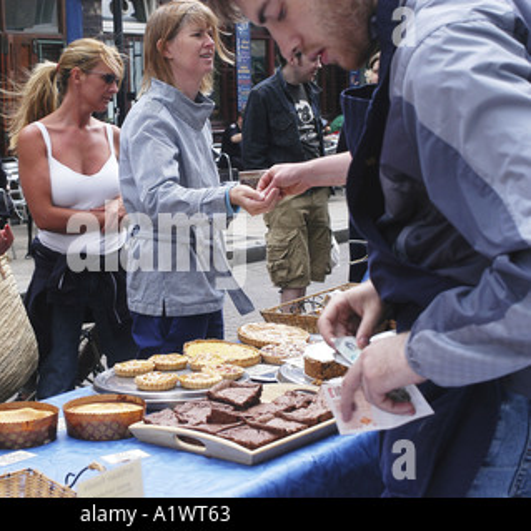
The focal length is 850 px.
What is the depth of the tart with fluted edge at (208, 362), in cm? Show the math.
Endpoints: (189, 367), (223, 359)
Real size: about 11.0 cm
Apparent size = sqrt((223 - 189)^2 + (367 - 359)^2) = 35 px
Depth = focal length * real size / apparent size = 850 * 11.0 / 35 = 267.1 cm
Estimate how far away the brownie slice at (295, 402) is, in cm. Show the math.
Endpoints: (274, 406), (317, 394)
Real size: about 11.6 cm
Apparent size = sqrt((317 - 274)^2 + (406 - 394)^2) = 45 px
Depth = focal length * real size / apparent size = 850 * 11.6 / 45 = 219.1 cm
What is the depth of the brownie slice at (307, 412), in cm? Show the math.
Endpoints: (286, 420), (326, 402)
Real size: about 10.8 cm
Apparent size = sqrt((326 - 286)^2 + (420 - 402)^2) = 44 px
Depth = focal length * real size / apparent size = 850 * 10.8 / 44 = 208.6 cm
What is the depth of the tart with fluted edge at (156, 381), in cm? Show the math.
Endpoints: (134, 381), (178, 381)
Real size: about 12.8 cm
Apparent size = 178 - 134 = 44 px
Depth = focal length * real size / apparent size = 850 * 12.8 / 44 = 247.3 cm
